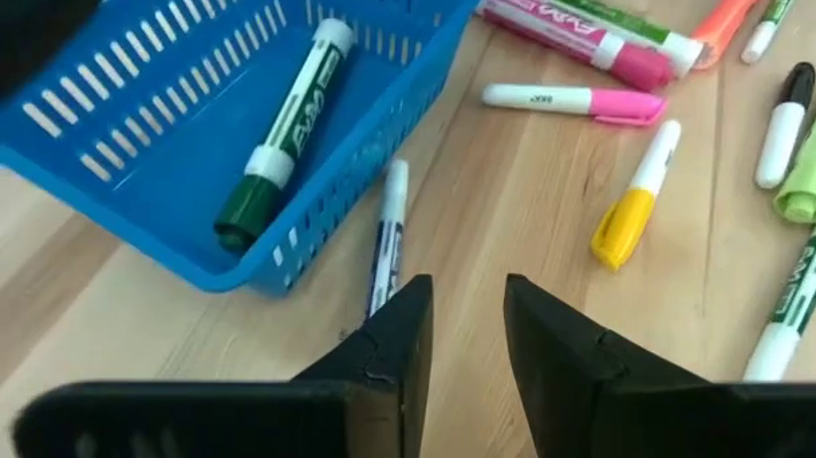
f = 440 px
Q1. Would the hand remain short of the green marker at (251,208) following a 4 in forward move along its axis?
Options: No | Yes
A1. No

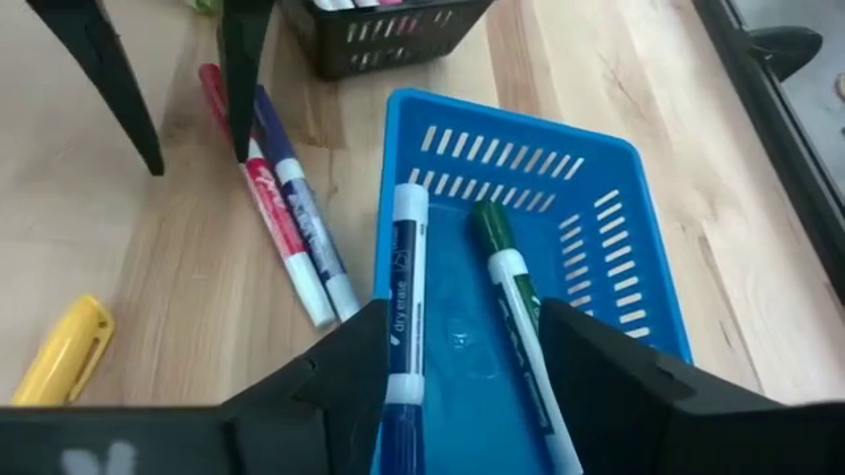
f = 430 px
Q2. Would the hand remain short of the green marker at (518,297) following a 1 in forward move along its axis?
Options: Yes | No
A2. Yes

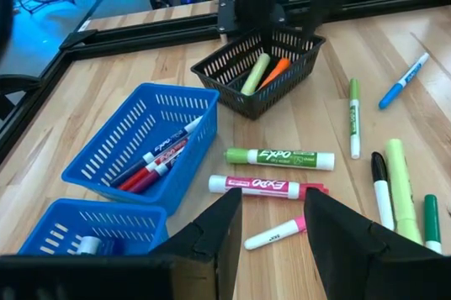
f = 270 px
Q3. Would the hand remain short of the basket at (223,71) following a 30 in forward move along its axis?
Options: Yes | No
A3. No

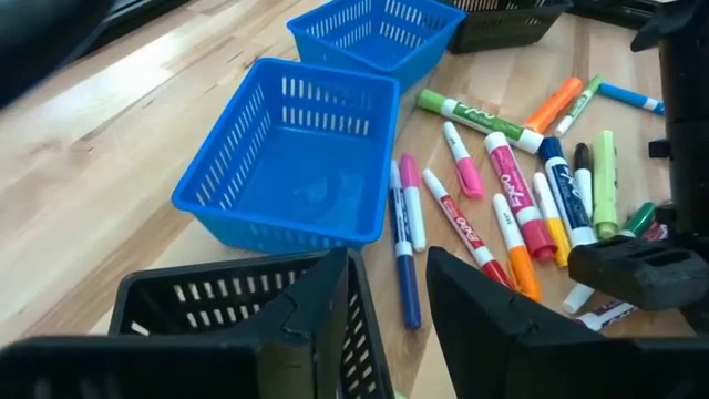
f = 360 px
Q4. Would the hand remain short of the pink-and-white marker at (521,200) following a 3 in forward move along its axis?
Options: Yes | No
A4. Yes

